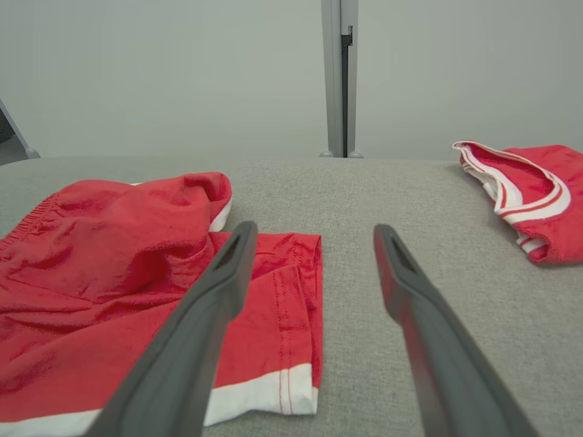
Determine the distance from the garment @ x=84, y=285 to the surface at x=265, y=224. No need to be exact.
0.14 metres

Who is nearer to the camera, the garment @ x=84, y=285 or the surface at x=265, y=224?
The garment @ x=84, y=285

I want the one farther from the camera, the surface at x=367, y=89 or the surface at x=21, y=367.
The surface at x=367, y=89

Depth to the surface at x=108, y=72, please. No need to be exact.
0.75 metres

Depth estimate for the surface at x=565, y=334, please. No need to be exact.
0.16 metres

Guess how far the surface at x=288, y=391 is from the lens. No need to be exact.
0.15 metres

distance the surface at x=269, y=318 and the surface at x=288, y=391
No need to be exact.
0.04 metres

Work out how far the surface at x=269, y=318 is from the camera's viewpoint. No need to be exact.
0.18 metres

